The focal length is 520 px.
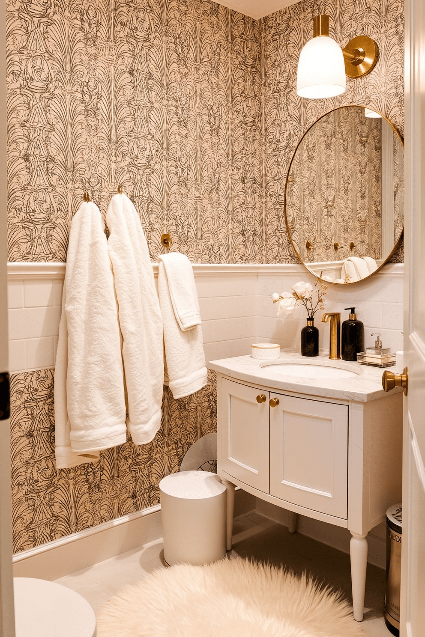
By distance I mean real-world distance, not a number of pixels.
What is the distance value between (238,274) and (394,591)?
59.2 inches

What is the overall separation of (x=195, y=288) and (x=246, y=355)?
21.7 inches

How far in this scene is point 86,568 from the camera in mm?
2062

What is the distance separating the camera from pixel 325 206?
2.29 meters

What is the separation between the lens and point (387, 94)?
204 cm

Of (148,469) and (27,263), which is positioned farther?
(148,469)

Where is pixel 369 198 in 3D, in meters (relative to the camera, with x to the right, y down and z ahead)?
(0.65, -0.49, 2.12)

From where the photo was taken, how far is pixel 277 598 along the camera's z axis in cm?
179

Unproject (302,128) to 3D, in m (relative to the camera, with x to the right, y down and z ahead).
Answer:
(0.42, -0.89, 2.41)

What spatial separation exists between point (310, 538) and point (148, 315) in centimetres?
124

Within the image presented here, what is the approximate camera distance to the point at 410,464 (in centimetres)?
102

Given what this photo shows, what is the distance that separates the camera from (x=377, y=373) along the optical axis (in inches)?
74.2

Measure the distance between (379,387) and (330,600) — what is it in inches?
30.5

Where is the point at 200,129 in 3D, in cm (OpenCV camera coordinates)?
(-5, -88, 239)

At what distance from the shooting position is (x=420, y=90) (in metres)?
0.84

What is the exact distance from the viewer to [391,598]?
66.1 inches

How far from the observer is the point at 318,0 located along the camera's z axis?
2318mm

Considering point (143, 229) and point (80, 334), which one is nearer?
point (80, 334)

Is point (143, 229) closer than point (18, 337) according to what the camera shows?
No

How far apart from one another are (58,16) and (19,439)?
1.56 meters

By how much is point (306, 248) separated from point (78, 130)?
3.62 ft
